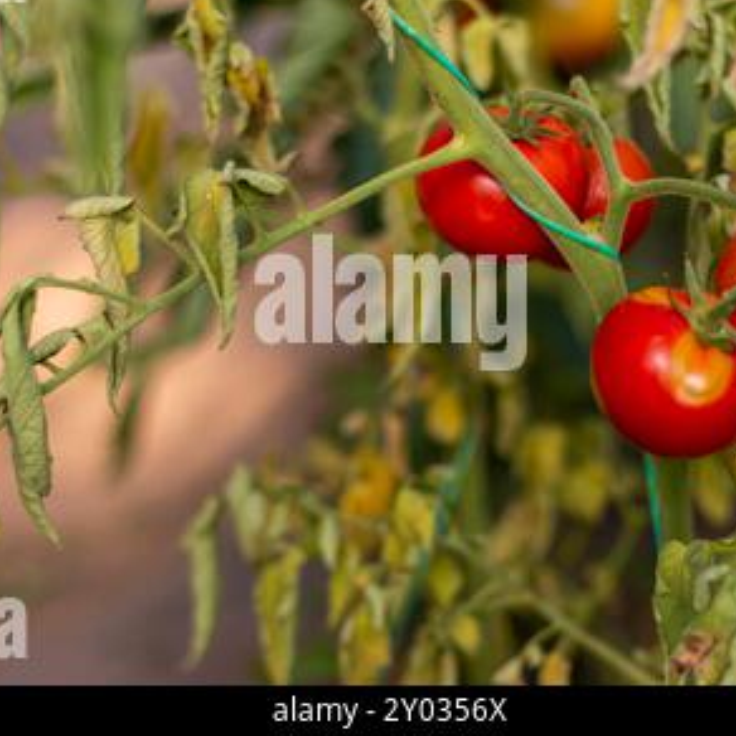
* **est. distance the tomato stem at (500, 147) to the cluster of tomatoes at (671, 336):** 9.0 cm
* **max dimension of the ripe red tomato at (669, 379):** 6.3 cm
* **the wilted leaf at (26, 414) maximum length:** 8.1 cm
